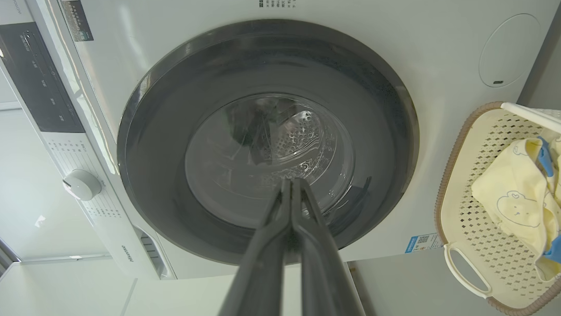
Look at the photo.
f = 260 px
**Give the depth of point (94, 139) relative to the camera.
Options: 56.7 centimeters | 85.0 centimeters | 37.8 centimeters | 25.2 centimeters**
37.8 centimeters

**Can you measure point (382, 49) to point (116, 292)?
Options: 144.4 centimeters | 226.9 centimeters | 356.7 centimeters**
144.4 centimeters

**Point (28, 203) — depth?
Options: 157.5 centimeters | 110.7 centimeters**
110.7 centimeters

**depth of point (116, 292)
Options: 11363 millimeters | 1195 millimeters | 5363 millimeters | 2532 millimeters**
1195 millimeters

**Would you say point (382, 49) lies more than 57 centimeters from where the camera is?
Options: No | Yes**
No

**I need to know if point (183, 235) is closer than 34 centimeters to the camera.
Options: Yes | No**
No

